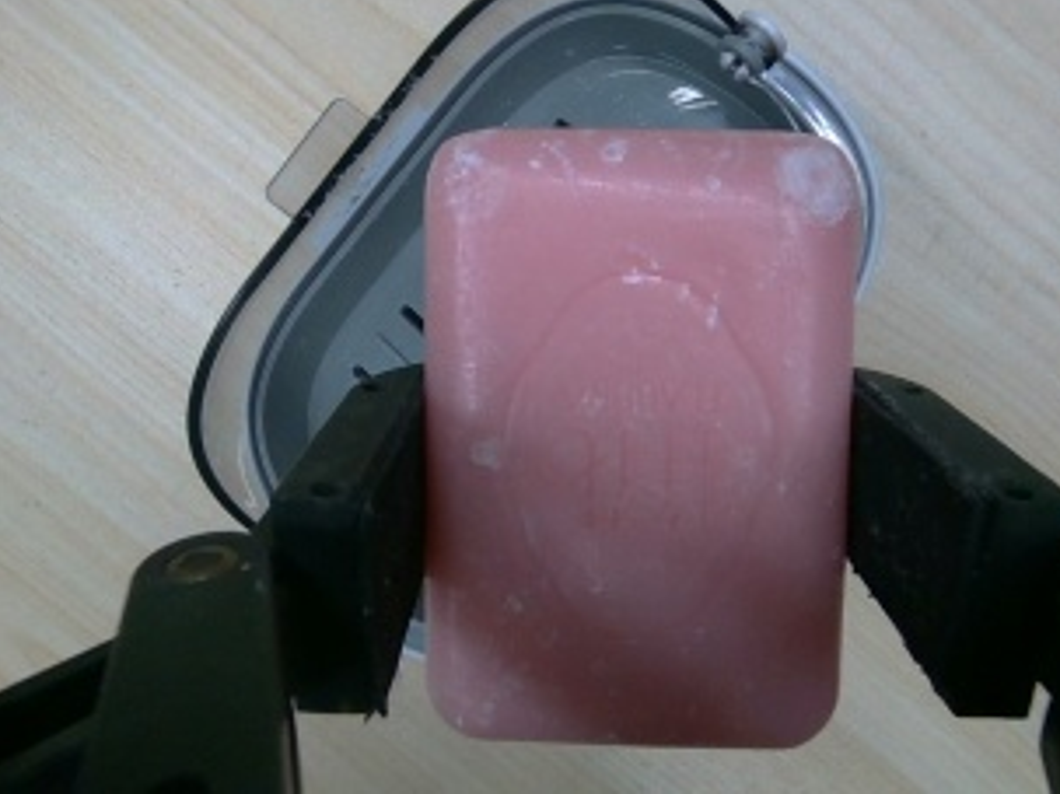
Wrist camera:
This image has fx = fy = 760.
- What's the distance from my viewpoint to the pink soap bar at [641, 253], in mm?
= 83
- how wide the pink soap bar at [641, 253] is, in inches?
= 1.9
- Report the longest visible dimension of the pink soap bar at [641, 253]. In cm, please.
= 7.0
